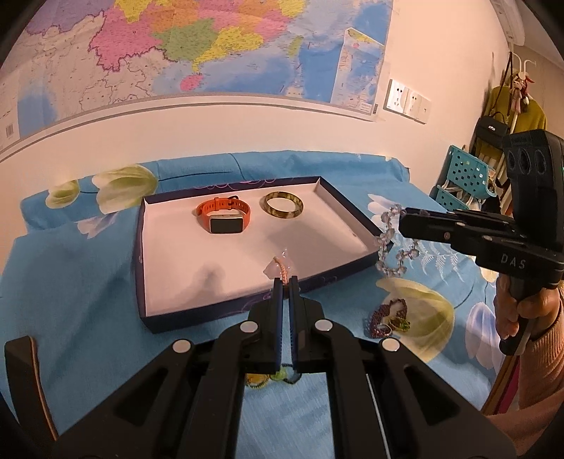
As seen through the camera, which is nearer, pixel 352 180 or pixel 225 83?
pixel 225 83

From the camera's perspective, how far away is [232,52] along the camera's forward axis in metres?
0.259

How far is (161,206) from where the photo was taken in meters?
0.274

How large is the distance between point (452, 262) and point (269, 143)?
0.412 metres

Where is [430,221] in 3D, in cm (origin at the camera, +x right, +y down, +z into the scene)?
(10.9, -0.5, 13.5)

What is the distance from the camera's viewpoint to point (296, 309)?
3.57 inches

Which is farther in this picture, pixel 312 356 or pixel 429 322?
pixel 429 322

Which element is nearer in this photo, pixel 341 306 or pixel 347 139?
pixel 341 306

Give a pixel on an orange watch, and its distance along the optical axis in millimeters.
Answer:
[224,219], 257 millimeters

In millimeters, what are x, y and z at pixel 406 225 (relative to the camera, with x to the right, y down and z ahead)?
(94, -2, 148)

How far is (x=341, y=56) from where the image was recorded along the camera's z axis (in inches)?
12.99

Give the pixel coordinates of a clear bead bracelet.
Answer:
(384, 243)

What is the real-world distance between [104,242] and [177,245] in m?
0.112

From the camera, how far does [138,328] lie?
0.497 ft

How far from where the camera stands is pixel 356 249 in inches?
11.52

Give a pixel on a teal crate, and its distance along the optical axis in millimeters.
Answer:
(465, 177), 710 millimeters

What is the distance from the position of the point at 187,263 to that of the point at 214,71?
0.964ft

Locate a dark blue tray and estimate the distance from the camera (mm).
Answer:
(226, 311), 176 mm

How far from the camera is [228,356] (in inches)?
2.46

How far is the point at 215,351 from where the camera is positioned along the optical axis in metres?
0.065

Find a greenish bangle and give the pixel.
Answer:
(284,210)

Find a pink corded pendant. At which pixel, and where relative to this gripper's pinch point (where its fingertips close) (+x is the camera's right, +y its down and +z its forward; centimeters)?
(280,267), offset (-0.2, -0.9, 1.1)

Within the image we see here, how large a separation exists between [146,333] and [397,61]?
0.706 metres
